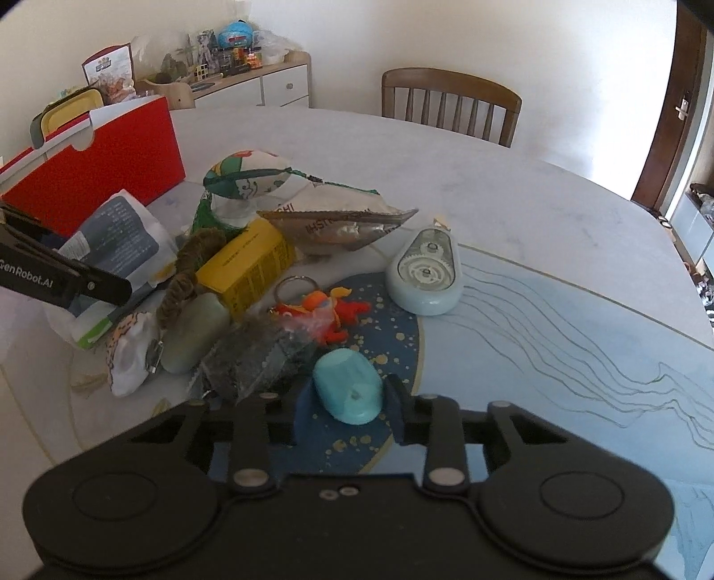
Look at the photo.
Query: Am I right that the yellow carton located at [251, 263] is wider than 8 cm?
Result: No
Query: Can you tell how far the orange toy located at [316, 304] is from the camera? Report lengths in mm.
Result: 193 mm
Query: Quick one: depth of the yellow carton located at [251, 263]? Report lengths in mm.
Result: 193 mm
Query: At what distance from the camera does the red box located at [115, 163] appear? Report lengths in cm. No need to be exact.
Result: 25 cm
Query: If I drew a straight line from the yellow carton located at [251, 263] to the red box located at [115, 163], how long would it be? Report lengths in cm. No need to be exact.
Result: 22 cm
